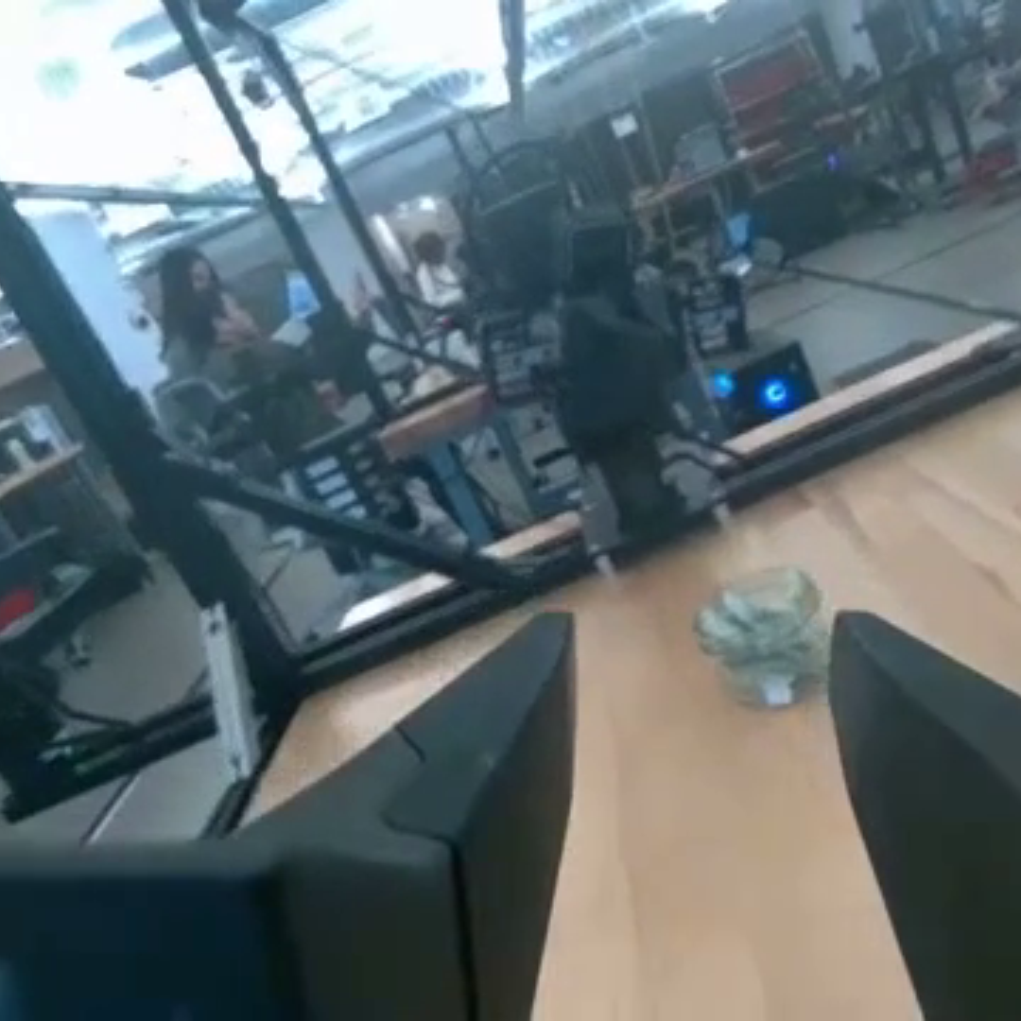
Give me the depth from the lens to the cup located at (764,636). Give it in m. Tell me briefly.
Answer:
Roughly 0.474 m from the viewpoint.
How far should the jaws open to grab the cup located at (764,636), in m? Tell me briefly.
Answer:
0.064 m, roughly.
